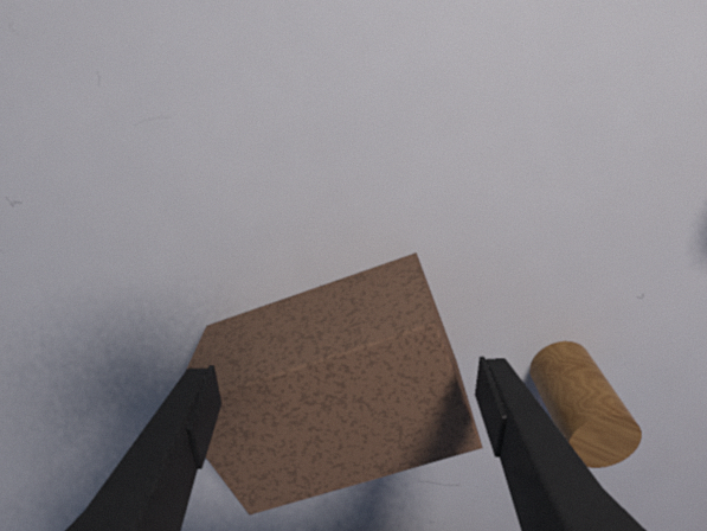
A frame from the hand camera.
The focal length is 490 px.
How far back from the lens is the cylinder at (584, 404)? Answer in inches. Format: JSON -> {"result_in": 7.8}
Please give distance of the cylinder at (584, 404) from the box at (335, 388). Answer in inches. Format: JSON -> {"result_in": 4.1}
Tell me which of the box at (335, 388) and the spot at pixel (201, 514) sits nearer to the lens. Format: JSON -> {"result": "box at (335, 388)"}
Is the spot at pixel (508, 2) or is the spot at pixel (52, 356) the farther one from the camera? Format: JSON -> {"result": "spot at pixel (52, 356)"}
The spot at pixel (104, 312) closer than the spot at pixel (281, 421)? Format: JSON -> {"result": false}
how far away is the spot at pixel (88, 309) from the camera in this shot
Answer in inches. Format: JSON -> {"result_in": 8.8}
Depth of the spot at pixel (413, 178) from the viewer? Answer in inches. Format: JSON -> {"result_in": 7.7}
